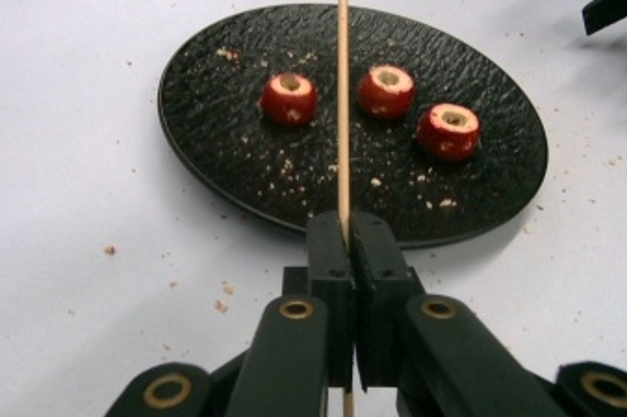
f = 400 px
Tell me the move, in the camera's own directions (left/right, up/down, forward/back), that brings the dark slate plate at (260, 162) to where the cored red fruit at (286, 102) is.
right by 1.2cm; up by 3.3cm; forward by 1.4cm

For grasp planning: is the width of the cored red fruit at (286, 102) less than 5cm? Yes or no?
yes

